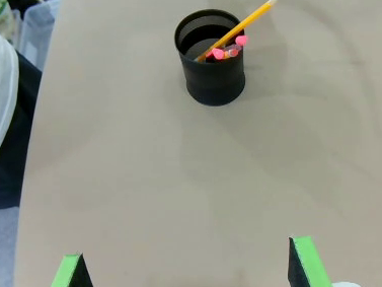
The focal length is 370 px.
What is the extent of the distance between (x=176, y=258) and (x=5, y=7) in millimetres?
1777

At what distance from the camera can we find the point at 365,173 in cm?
43.0

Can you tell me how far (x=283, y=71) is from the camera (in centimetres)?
50.2

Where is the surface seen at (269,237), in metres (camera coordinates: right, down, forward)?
(0.093, 0.111, 0.420)

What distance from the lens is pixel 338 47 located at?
0.505 meters

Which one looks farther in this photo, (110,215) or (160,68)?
(160,68)

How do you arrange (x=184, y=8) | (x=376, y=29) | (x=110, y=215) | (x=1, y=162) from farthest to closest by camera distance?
(x=1, y=162) → (x=184, y=8) → (x=376, y=29) → (x=110, y=215)

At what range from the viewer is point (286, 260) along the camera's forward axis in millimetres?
405

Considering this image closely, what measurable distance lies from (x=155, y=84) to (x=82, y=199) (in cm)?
19.1

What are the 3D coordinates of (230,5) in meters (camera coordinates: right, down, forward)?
(0.064, -0.221, 0.561)

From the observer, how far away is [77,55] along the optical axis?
56.6cm

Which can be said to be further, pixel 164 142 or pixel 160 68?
pixel 160 68

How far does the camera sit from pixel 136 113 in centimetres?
50.9

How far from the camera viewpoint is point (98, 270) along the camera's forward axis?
1.420 ft

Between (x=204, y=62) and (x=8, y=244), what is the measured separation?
145.3 cm

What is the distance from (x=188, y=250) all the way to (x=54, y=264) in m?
0.179

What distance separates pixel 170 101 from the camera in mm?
509
